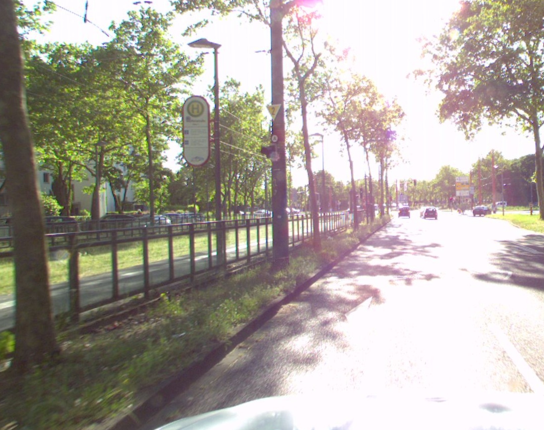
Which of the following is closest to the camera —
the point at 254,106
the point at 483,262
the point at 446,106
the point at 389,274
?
the point at 389,274

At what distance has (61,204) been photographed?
219 ft

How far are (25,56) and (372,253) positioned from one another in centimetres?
1252

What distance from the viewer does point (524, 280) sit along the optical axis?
898cm

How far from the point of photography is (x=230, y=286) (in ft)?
28.5

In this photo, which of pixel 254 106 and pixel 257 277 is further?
pixel 254 106

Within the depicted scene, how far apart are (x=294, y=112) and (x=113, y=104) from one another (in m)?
11.9

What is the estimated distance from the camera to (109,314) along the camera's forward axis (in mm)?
6305

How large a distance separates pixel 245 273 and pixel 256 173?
220ft

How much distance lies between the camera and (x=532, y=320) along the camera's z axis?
5937 mm

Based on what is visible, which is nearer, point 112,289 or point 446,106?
point 112,289

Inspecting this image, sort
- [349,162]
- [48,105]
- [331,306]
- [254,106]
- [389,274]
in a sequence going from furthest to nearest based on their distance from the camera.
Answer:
[254,106] > [349,162] > [48,105] > [389,274] > [331,306]

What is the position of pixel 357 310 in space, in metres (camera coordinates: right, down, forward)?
(1.32, 1.41, 7.25)

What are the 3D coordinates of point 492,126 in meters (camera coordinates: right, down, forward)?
(18.46, -7.32, 37.61)

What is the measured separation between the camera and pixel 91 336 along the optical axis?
557 centimetres

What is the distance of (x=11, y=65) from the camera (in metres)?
4.57

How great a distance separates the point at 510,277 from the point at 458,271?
1386mm

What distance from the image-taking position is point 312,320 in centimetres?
690

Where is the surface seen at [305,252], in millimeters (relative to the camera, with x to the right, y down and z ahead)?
(1077, 1077, 14316)

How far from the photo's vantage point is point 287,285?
339 inches

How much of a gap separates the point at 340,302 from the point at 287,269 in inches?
113

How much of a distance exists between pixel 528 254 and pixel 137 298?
11324mm

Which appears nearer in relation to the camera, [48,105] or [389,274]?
[389,274]
